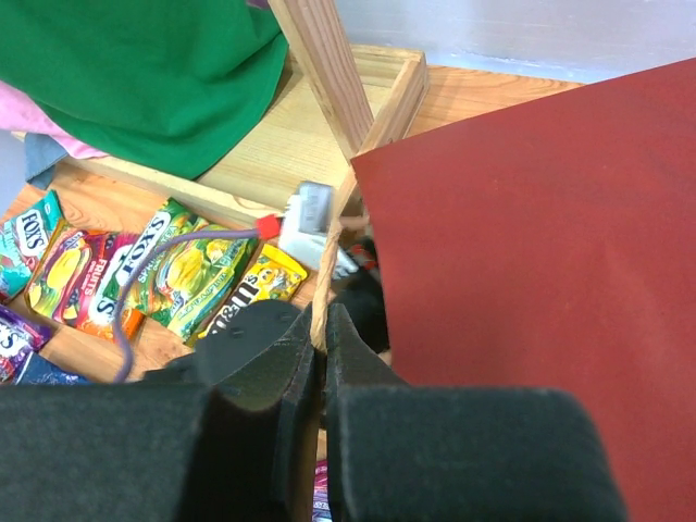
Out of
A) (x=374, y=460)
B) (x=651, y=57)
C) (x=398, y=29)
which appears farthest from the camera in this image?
(x=398, y=29)

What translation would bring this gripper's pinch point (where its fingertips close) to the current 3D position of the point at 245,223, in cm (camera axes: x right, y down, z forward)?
(-10.3, -5.8, 31.7)

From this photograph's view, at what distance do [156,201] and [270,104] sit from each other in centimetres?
19.6

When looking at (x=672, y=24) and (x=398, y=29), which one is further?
(x=398, y=29)

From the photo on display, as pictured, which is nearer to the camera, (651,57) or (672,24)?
(672,24)

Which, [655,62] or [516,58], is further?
[516,58]

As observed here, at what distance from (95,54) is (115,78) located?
0.097 ft

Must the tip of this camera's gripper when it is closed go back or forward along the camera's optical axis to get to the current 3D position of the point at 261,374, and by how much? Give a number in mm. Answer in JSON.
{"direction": "back", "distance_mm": 66}

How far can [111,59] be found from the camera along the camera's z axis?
45.6 centimetres

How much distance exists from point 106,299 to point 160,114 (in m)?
0.230

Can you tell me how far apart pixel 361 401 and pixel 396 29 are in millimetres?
550

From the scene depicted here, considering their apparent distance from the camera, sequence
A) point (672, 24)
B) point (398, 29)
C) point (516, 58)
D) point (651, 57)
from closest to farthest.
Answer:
point (672, 24)
point (651, 57)
point (516, 58)
point (398, 29)

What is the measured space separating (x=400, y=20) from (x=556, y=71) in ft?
0.595

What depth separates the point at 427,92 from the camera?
487 millimetres

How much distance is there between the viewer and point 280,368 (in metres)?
0.087

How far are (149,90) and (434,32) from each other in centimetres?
33.9

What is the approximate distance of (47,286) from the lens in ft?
1.630

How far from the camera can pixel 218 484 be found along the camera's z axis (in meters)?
0.036

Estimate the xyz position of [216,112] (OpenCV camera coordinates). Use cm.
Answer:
(-16.5, -18.7, 54.2)

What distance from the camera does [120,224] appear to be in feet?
1.823

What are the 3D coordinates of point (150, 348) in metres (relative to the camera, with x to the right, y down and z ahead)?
(-0.216, 0.100, 0.467)

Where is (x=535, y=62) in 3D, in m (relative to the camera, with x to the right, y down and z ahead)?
(0.206, -0.211, 0.452)

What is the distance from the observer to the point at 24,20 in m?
0.388

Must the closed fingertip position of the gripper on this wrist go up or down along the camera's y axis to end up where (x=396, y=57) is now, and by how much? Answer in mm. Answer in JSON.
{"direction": "up", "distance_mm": 239}

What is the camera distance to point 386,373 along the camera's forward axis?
86 millimetres

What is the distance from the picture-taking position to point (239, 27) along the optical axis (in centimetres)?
47.9

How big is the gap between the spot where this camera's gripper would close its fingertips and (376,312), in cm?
15.0
